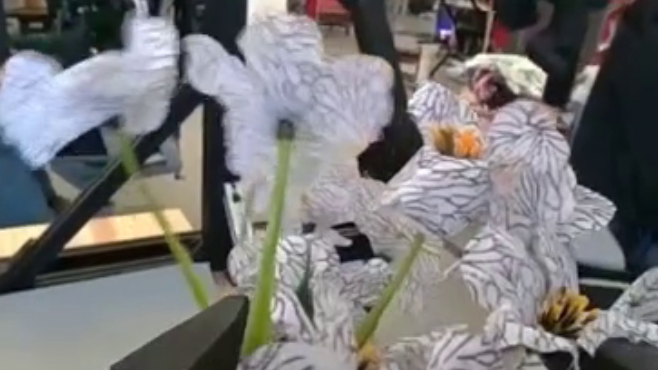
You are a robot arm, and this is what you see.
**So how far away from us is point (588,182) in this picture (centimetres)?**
126.9 cm

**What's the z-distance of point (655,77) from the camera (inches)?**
47.6 in

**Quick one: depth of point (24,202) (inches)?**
72.6 in

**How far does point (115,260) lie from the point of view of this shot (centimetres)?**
66.5 cm

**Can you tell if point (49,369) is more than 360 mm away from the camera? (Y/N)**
Y

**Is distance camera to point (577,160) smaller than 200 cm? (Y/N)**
Y

